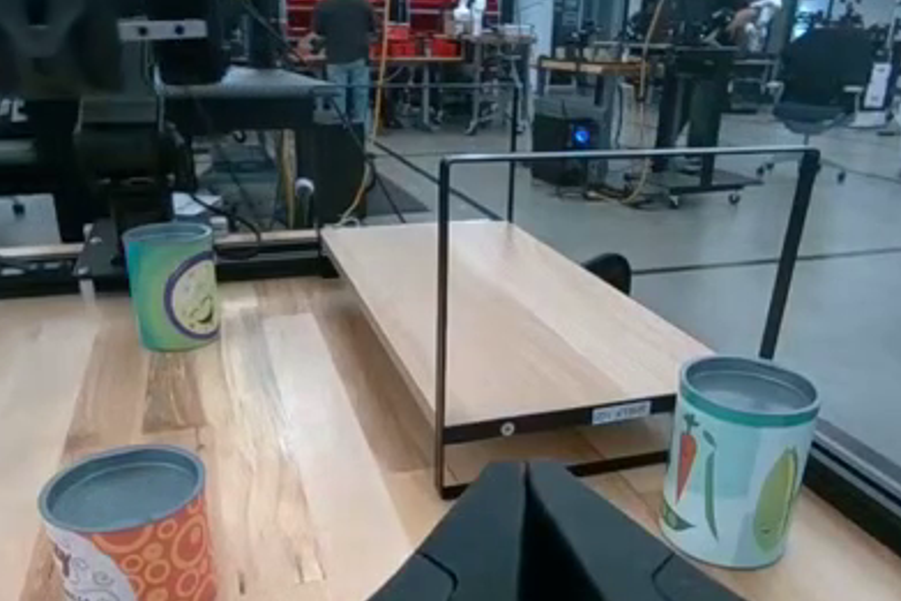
(1) depth from camera for the tall can at (169, 247)
Report lengths in centimetres. Answer in a sentence.
Solution: In this image, the depth of the tall can at (169, 247) is roughly 54.5 centimeters.
(2) Looking at the tall can at (169, 247), how wide is it? Report lengths in centimetres. Answer in a sentence.
Solution: The tall can at (169, 247) measures 6.2 centimeters across.
(3) How long is the tall can at (169, 247)? Report lengths in centimetres. Answer in a sentence.
Solution: Based on the photo, the length of the tall can at (169, 247) is estimated at 9.5 centimeters.
